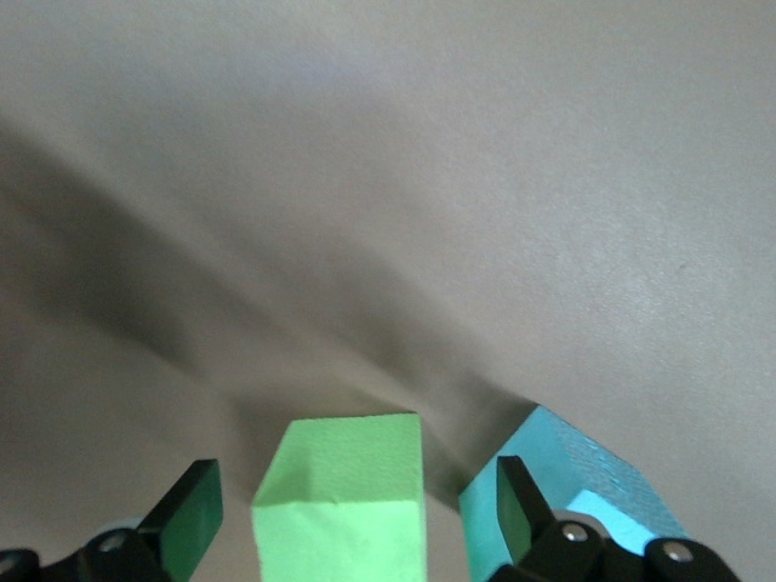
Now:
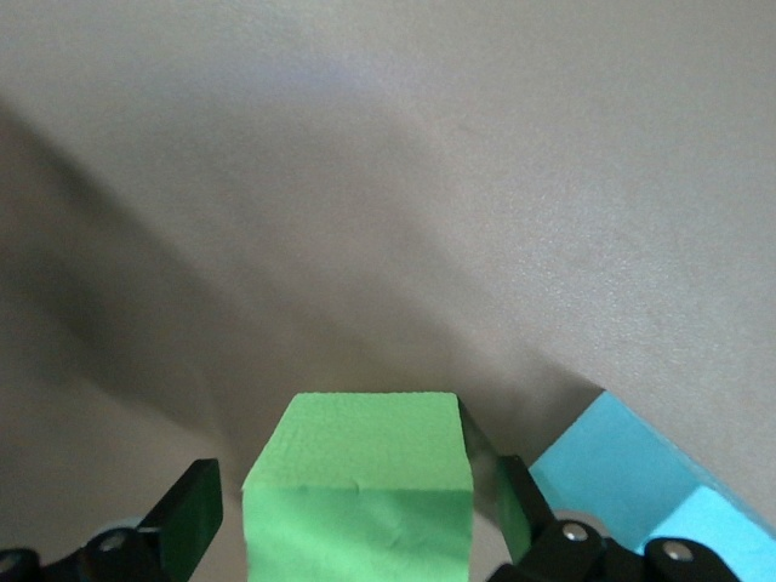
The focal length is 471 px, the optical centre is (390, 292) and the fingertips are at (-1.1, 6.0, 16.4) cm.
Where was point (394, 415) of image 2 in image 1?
[367, 437]
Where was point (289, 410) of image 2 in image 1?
[286, 436]
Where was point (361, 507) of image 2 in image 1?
[338, 518]
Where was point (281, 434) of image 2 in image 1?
[280, 460]
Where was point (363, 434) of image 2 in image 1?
[342, 456]
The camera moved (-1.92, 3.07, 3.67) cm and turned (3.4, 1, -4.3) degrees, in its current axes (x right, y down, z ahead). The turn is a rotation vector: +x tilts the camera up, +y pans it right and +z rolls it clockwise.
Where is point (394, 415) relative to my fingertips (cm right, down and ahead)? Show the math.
Same point in image 1: (367, 437)
Lens distortion: small
Without the rotation = (367, 437) rotated by (-3.4, -1, 4.3) degrees = (346, 466)
Parallax in y = 466 - 415 = 51 px
Pixels from centre = 466 - 292 = 174 px
Depth = (focal length * move down - pixels from centre * move ahead) / parallax = (471 * 3.07 - 174 * 3.67) / 51 = (1445.97 - 638.58) / 51 = 807.39 / 51 = 15.8 cm
Right of the camera = (x - centre x) * depth / focal length = (394 - 390) * 15.8 / 471 = 0.1 cm
Down from the camera = (y - centre y) * depth / focal length = (415 - 292) * 15.8 / 471 = 4.1 cm
Offset = (right, down, depth) - fingertips = (0.1, 4.1, 15.8) - (-1.1, 6.0, 16.4) = (1.2, -1.9, -0.6) cm
Is that point where the fingertips would close? no
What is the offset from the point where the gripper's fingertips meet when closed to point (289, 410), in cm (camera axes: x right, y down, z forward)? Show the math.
Same point in image 1: (286, 436)
Lens distortion: small
Without the rotation = (286, 436) rotated by (-3.4, -1, 4.3) degrees = (263, 459)
Parallax in y = 459 - 410 = 49 px
Pixels from centre = 459 - 292 = 167 px
Depth = (focal length * move down - pixels from centre * move ahead) / parallax = (471 * 3.07 - 167 * 3.67) / 49 = (1445.97 - 612.89) / 49 = 833.08 / 49 = 17.0 cm
Right of the camera = (x - centre x) * depth / focal length = (289 - 390) * 17.0 / 471 = -3.6 cm
Down from the camera = (y - centre y) * depth / focal length = (410 - 292) * 17.0 / 471 = 4.3 cm
Offset = (right, down, depth) - fingertips = (-3.6, 4.3, 17.0) - (-1.1, 6.0, 16.4) = (-2.5, -1.7, 0.6) cm
Is that point where the fingertips would close? maybe
